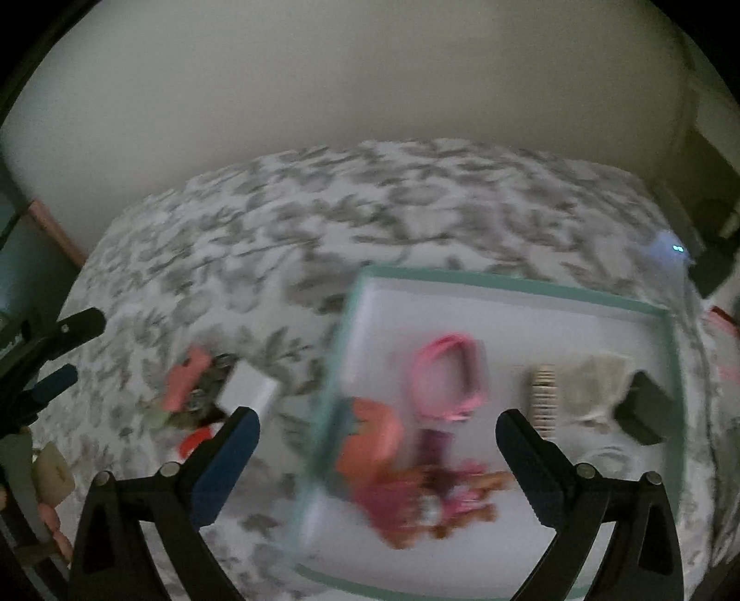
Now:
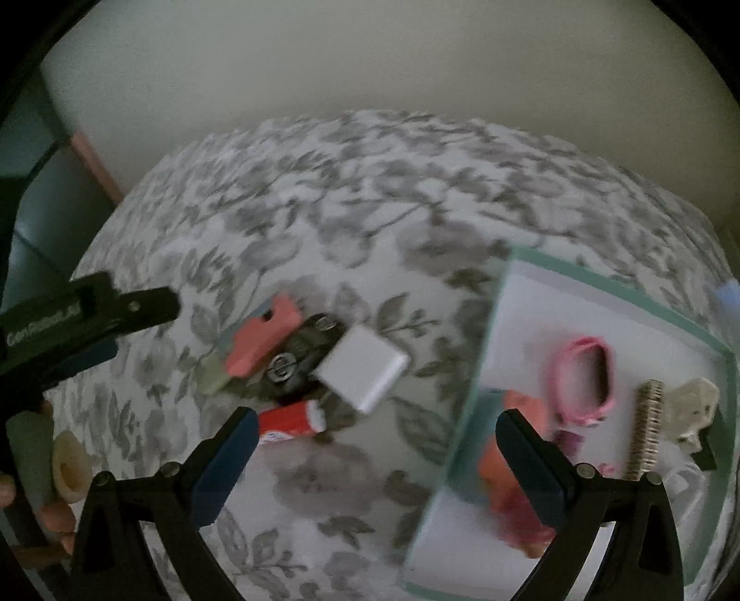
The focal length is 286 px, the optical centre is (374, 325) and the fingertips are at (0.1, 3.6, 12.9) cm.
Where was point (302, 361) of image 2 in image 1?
[208, 393]
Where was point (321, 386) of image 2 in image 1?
[220, 411]
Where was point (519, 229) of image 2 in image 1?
[385, 246]
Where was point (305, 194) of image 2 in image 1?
[214, 252]
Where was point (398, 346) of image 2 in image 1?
[269, 373]
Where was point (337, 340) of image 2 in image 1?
[228, 374]
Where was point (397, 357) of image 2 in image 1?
[268, 382]
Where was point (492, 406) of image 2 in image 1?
[343, 414]
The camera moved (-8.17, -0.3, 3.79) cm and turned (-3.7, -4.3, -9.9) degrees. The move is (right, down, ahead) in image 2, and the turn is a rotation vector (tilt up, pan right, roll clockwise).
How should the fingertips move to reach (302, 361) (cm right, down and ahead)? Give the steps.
Same point in image 1: (208, 393)
Lens distortion: too large to triangulate
Depth by eye: about 17.3 cm
Right of the camera = (x - centre x) * depth / focal length = (302 - 374) * 17.3 / 286 = -4.4 cm
Down from the camera = (y - centre y) * depth / focal length = (361 - 325) * 17.3 / 286 = 2.2 cm
Offset = (right, down, depth) - fingertips = (-4.4, 2.2, 17.3) - (0.1, 3.6, 12.9) = (-4.5, -1.4, 4.4) cm
If I closed now, would that point be between the fingertips? no
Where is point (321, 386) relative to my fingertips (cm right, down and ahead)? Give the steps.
Same point in image 1: (220, 411)
Lens distortion: too large to triangulate
Depth by eye: about 19.1 cm
Right of the camera: about -3.7 cm
Down from the camera: about 4.2 cm
Offset = (right, down, depth) - fingertips = (-3.7, 4.2, 19.1) - (0.1, 3.6, 12.9) = (-3.8, 0.6, 6.2) cm
If I closed now, would that point be between the fingertips? no
